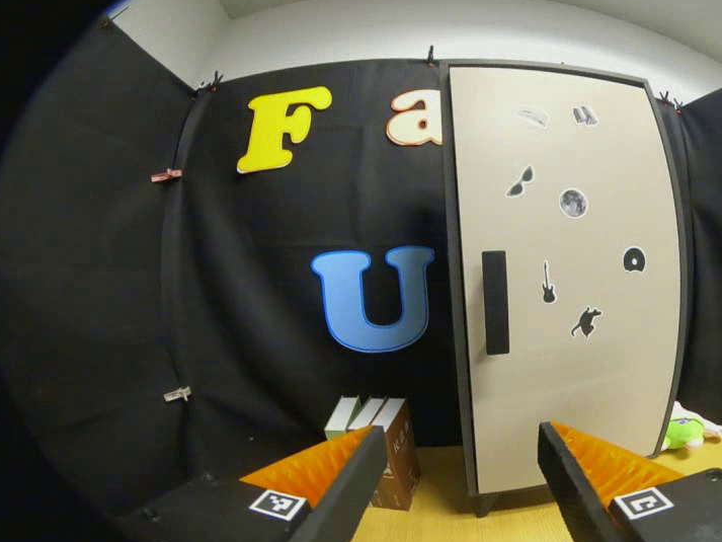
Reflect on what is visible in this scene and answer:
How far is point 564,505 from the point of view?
0.073 meters

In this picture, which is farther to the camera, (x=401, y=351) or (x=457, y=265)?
(x=401, y=351)

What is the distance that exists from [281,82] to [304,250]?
0.668 meters

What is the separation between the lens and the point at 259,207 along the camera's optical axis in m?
0.891

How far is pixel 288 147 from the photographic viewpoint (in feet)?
2.931

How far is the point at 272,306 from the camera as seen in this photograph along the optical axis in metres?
0.887

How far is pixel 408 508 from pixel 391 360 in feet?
1.484

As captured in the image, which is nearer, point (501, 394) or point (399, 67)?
point (501, 394)

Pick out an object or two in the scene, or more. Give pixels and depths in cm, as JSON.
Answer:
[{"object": "shut cabinet door", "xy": [569, 282], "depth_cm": 37.1}]

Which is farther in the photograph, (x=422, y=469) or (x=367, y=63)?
(x=367, y=63)

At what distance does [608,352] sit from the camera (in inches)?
14.07

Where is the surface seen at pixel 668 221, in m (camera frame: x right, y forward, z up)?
(0.456, 0.320, 0.095)

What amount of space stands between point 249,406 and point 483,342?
781mm

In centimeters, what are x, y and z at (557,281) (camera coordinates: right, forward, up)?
(26.1, 37.6, -1.5)

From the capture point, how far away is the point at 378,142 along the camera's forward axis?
34.61 inches

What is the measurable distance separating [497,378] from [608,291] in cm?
21.8

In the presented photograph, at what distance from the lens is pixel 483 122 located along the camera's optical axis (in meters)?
0.402

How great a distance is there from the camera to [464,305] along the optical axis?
1.385 ft
